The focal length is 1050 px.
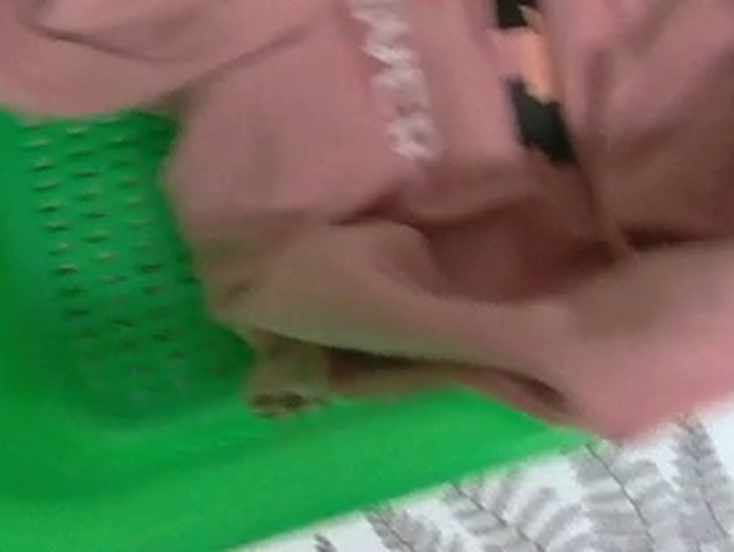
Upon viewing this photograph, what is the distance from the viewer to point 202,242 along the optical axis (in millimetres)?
279

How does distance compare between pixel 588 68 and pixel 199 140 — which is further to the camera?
pixel 588 68

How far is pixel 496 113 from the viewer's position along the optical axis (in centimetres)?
29.4

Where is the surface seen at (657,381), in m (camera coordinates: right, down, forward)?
(0.048, 0.017, 0.177)

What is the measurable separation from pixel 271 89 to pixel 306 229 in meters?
0.044

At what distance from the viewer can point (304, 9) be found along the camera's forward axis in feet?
0.957

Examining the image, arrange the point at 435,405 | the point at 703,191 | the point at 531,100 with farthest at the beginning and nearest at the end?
the point at 531,100
the point at 703,191
the point at 435,405

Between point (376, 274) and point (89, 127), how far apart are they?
123mm

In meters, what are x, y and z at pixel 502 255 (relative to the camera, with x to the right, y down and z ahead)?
(0.035, -0.005, 0.281)

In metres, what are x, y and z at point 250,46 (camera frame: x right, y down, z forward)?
(-0.033, -0.064, 0.286)

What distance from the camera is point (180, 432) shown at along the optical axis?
0.278 metres

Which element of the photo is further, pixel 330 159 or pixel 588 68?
pixel 588 68

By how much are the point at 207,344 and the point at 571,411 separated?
0.135m

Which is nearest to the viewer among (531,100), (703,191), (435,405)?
(435,405)

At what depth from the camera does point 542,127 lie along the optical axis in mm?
299

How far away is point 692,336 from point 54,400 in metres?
0.171

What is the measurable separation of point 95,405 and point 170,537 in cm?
10.5

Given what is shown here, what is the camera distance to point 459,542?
11.02 inches

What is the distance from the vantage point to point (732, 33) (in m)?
0.289

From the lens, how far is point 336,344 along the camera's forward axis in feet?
0.746

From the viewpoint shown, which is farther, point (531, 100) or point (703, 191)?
point (531, 100)

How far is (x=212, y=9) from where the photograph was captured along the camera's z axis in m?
0.285

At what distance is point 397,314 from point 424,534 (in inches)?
3.76
